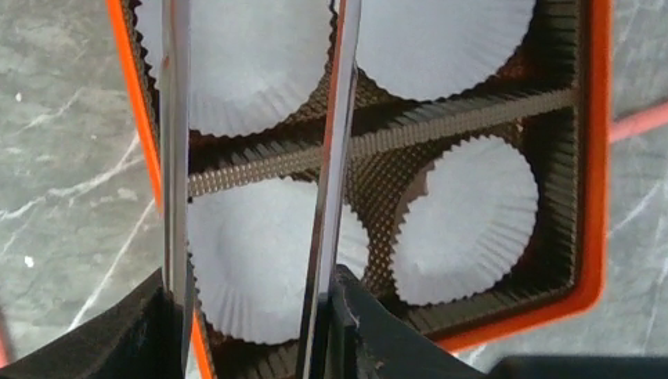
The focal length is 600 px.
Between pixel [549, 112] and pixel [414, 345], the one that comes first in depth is pixel [414, 345].
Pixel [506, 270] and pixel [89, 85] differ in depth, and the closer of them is pixel [89, 85].
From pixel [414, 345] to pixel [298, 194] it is 19.6 centimetres.
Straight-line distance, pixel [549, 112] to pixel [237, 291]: 17.5 centimetres.
